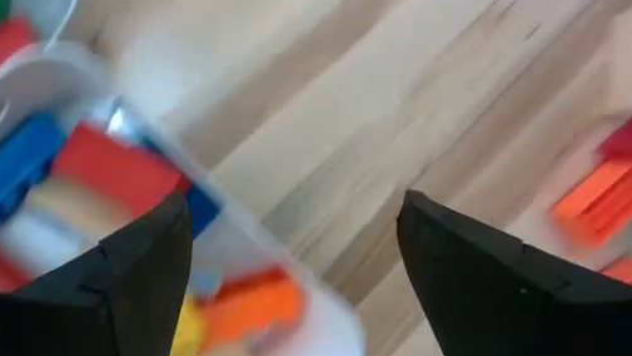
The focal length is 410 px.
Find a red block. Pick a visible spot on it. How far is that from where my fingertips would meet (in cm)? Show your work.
Where the fingertips would meet: at (294, 213), depth: about 11.0 cm
Red block: at (125, 172), depth: about 19.4 cm
Ahead = object depth - fingertip depth = 19.4 - 11.0 = 8.4 cm
Right of the fingertips: about -7.3 cm
Down from the fingertips: about -0.5 cm
Distance = sqrt(ahead^2 + right^2 + down^2) = sqrt(8.4^2 + (-7.3)^2 + (-0.5)^2) = 11.1 cm
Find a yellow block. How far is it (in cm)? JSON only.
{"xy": [190, 334], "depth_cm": 20.2}
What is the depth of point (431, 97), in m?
0.28
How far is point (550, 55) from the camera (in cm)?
30.3
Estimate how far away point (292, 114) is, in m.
0.26
